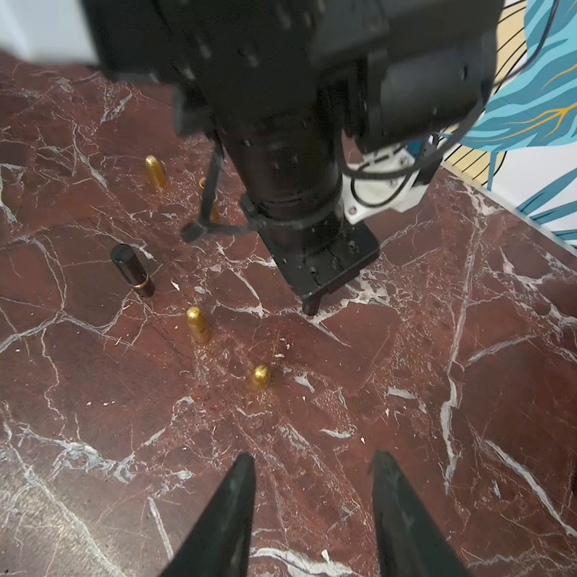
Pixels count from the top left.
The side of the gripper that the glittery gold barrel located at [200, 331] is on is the left.
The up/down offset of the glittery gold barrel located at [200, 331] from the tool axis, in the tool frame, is 96 mm down.
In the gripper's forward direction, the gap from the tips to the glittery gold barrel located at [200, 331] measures 207 mm.
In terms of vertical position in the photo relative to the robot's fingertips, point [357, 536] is further down.
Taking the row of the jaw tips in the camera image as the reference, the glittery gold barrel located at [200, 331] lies above it.
